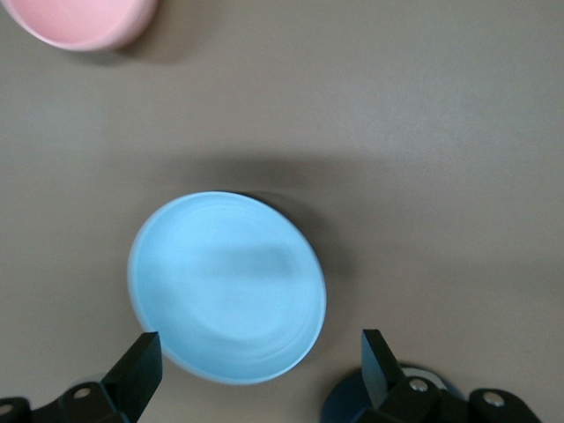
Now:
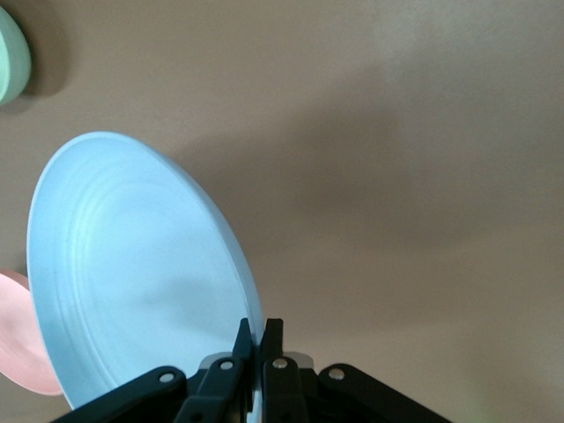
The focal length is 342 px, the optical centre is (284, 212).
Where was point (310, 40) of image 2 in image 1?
[53, 154]
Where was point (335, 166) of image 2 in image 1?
[50, 269]
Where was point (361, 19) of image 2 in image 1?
[96, 157]
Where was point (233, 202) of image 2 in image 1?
out of view
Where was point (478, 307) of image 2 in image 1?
out of view
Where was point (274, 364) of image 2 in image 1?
on the gripper
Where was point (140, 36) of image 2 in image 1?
out of view
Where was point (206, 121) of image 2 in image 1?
out of view
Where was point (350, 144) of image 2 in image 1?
[66, 256]
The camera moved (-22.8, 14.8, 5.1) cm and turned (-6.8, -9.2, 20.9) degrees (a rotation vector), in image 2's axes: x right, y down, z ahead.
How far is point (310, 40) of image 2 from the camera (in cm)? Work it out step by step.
In image 1: (53, 154)
Lens distortion: small
With the camera's turn undone = (53, 154) rotated by (6.8, 9.2, -20.9) degrees = (111, 190)
Shift in x = 111 - 310 = -199 px
Pixels from centre = 111 - 284 = -173 px
Depth = (focal length * move right - pixels from centre * move ahead) / shift = (342 * (-22.8) - (-173) * 5.1) / (-199) = (-7797.6 - (-882.3)) / (-199) = -6915.3 / (-199) = 34.8 cm
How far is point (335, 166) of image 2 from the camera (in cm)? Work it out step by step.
In image 1: (50, 269)
Lens distortion: small
With the camera's turn undone = (50, 269) rotated by (6.8, 9.2, -20.9) degrees = (151, 288)
Shift in x = 151 - 335 = -184 px
Pixels from centre = 151 - 284 = -133 px
Depth = (focal length * move right - pixels from centre * move ahead) / shift = (342 * (-22.8) - (-133) * 5.1) / (-184) = (-7797.6 - (-678.3)) / (-184) = -7119.3 / (-184) = 38.7 cm
